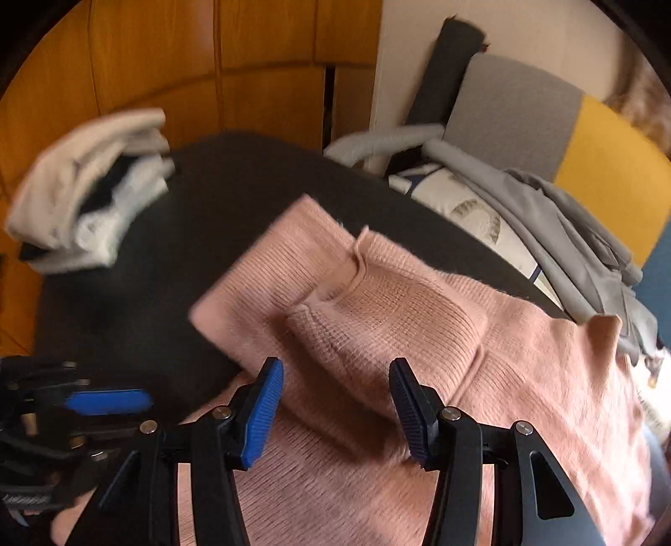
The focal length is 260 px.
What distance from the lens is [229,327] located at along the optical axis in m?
0.162

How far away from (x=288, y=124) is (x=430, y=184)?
607 mm

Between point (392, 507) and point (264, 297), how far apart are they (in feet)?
0.512

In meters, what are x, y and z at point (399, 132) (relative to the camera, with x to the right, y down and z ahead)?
(0.171, -0.415, 0.560)

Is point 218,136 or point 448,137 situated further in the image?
point 448,137

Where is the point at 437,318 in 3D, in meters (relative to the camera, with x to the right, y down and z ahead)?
(0.062, 0.015, 0.146)

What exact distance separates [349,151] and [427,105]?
1.711 ft

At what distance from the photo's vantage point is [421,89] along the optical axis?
682mm

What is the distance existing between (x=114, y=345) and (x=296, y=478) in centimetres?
18.8

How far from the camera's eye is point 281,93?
682 mm

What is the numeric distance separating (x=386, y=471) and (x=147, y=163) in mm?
467

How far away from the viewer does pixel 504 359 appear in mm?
151

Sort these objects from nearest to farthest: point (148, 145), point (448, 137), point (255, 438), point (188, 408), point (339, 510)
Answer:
point (255, 438)
point (339, 510)
point (188, 408)
point (148, 145)
point (448, 137)

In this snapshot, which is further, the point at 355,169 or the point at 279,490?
the point at 355,169

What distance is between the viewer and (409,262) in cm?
16.4

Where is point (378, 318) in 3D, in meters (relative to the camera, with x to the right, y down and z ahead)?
(0.026, 0.015, 0.148)

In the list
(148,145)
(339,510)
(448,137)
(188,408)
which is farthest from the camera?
(448,137)

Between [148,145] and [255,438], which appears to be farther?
[148,145]

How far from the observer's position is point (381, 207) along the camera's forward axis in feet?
0.982

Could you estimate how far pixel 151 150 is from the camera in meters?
0.276

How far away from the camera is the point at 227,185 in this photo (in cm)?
32.6

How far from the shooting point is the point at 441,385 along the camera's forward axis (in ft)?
0.419

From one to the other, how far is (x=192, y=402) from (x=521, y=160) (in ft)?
2.781
